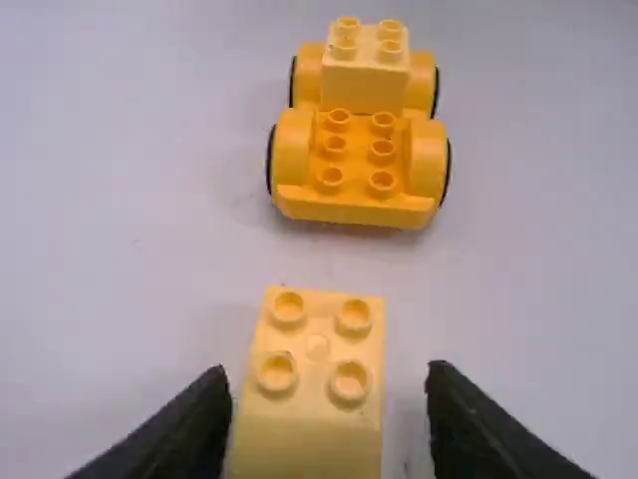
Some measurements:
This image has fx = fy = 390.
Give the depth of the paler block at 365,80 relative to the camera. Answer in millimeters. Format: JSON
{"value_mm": 138}
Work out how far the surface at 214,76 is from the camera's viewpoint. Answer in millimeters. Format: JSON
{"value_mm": 203}
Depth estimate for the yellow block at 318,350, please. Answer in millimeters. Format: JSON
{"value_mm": 92}
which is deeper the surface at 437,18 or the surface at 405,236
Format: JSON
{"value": "surface at 437,18"}
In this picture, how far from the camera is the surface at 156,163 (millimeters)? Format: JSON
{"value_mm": 161}
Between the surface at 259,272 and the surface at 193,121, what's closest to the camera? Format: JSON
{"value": "surface at 259,272"}
